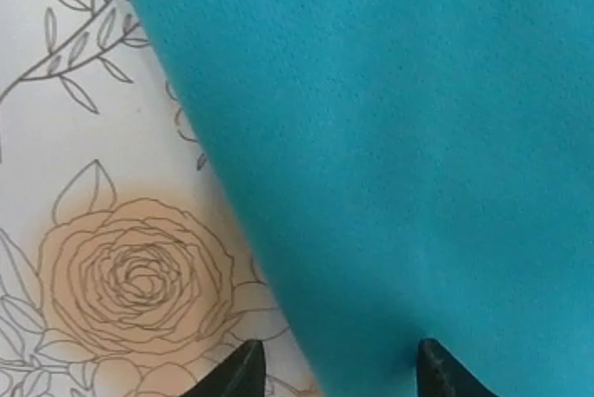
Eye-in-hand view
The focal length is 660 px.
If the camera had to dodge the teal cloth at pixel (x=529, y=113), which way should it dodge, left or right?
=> Left.
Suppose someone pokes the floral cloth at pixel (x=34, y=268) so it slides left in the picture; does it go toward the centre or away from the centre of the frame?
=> Away from the centre.
